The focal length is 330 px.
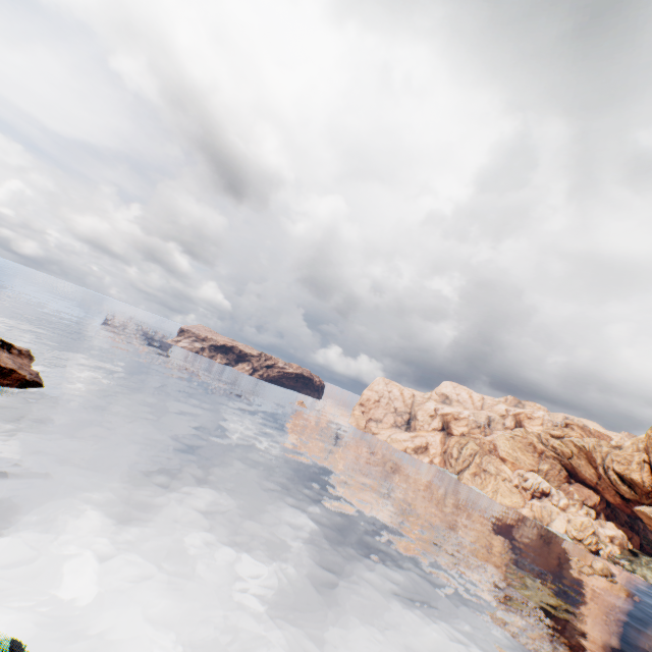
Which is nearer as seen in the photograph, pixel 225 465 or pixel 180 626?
pixel 180 626

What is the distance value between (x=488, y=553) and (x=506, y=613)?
69.5 ft

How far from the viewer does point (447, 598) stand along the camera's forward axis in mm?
42719

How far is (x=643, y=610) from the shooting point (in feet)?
220

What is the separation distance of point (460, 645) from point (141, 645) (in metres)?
32.4

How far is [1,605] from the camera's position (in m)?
21.2

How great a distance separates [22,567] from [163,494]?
1653cm

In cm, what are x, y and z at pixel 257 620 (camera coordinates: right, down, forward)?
(-586, 2513, 2778)

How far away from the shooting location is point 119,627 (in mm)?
22812

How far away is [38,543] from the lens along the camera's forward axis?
87.8 feet

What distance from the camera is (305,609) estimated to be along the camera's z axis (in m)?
31.2

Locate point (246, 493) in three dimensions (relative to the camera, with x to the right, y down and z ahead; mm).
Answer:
(-12013, 25173, 48969)

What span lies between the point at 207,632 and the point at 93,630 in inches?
309

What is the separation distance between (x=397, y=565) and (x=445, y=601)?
6.81 meters

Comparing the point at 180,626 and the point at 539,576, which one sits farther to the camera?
the point at 539,576

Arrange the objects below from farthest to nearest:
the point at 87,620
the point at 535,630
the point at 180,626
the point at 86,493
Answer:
the point at 535,630, the point at 86,493, the point at 180,626, the point at 87,620

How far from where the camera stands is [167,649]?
2262 cm

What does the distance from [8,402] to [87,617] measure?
39707 mm

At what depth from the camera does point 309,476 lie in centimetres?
6669

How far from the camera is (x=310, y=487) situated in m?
61.0

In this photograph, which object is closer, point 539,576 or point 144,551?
point 144,551

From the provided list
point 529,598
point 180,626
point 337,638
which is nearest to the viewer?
point 180,626

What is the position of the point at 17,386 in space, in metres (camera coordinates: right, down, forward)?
(-50.16, 9.87, 53.06)
